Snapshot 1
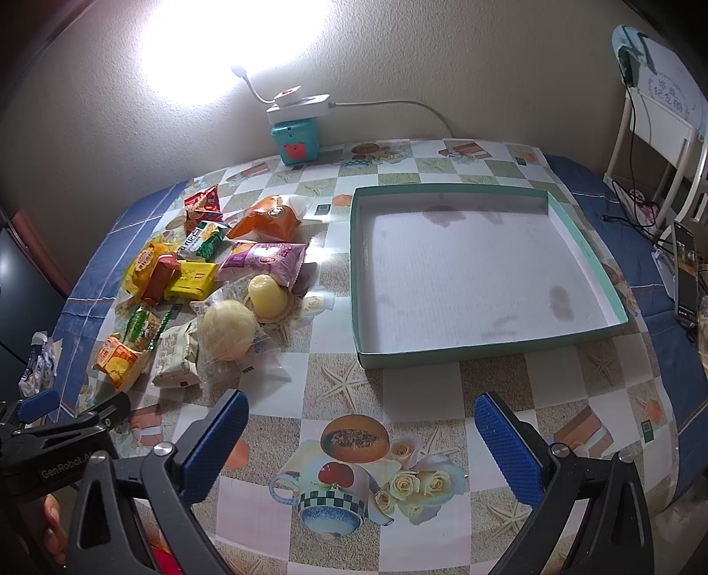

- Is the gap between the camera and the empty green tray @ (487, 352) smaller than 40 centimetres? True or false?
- true
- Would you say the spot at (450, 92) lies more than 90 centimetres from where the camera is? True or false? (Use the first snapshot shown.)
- false
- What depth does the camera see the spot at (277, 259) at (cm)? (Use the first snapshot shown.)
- 27.1 centimetres
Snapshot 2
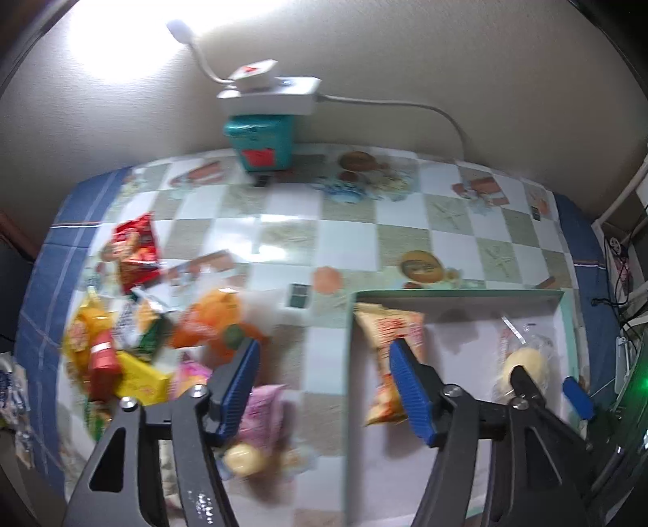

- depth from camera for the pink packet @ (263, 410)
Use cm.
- 17.8 centimetres
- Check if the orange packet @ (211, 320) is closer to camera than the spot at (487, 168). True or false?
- true
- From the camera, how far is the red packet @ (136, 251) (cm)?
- 24.4 centimetres
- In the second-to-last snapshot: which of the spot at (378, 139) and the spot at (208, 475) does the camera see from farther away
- the spot at (378, 139)
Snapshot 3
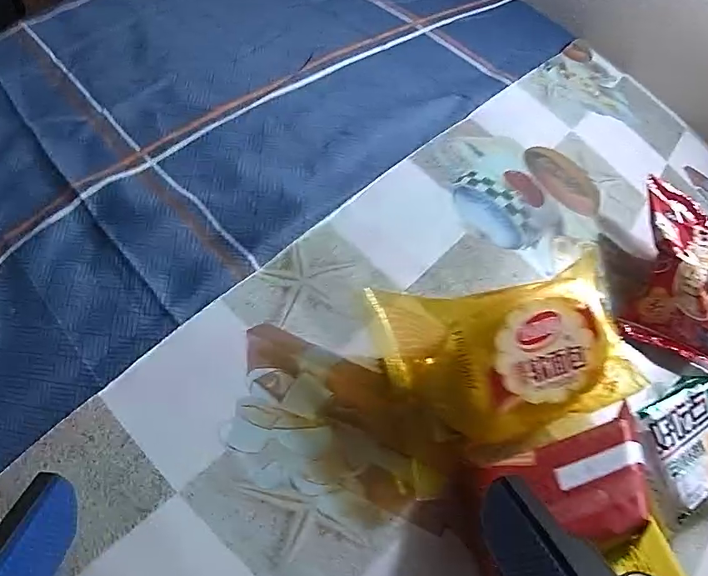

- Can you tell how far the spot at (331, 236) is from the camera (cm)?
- 23.0 centimetres
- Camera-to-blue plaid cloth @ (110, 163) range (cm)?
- 23.2 centimetres
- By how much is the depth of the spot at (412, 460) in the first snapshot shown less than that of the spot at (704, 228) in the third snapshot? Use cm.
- 5.5 centimetres
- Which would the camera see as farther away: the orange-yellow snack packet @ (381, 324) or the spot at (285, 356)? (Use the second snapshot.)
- the spot at (285, 356)
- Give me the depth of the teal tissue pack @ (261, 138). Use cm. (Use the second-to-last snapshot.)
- 26.0 centimetres
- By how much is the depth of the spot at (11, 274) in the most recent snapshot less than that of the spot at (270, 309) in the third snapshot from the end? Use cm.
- 6.9 centimetres
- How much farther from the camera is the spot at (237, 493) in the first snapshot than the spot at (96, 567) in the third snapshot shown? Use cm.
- 3.1 centimetres
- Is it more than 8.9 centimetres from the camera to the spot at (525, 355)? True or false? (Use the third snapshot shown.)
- true
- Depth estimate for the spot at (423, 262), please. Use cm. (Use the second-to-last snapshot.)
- 26.2 centimetres
